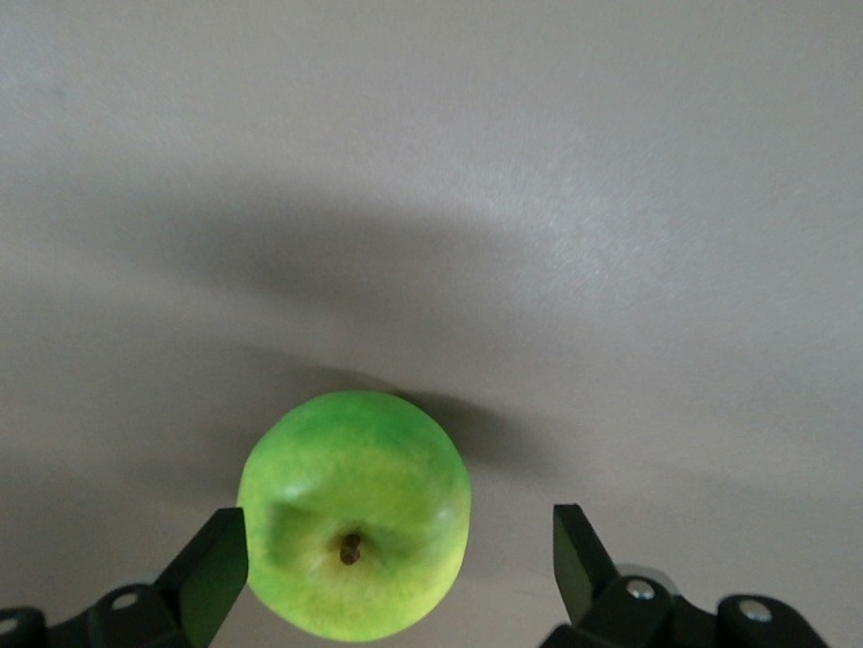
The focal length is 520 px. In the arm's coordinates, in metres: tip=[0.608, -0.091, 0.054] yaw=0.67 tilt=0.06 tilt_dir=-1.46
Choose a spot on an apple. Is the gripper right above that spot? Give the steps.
Apple: pixel (355, 496)
Going straight down, the gripper lands at: (400, 516)
Error right in the image ~ -0.013 m
Error up in the image ~ 0.011 m
Image right, in the arm's axes = (cos(yaw), sin(yaw)) = (cos(0.67), sin(0.67)) = (0.784, 0.621)
Image up, in the arm's axes = (-sin(yaw), cos(yaw)) = (-0.621, 0.784)
Move = error right * image right + error up * image up = -0.013 * (0.784, 0.621) + 0.011 * (-0.621, 0.784) = (-0.017, 0.001) m
New position = tip + move = (0.608, -0.091) + (-0.017, 0.001) = (0.591, -0.090) m
Length of the move = sqrt((-0.017)**2 + 0.001**2) = 0.017 m
Lined up (within 0.02 m)? 0.017 < 0.02, so yes
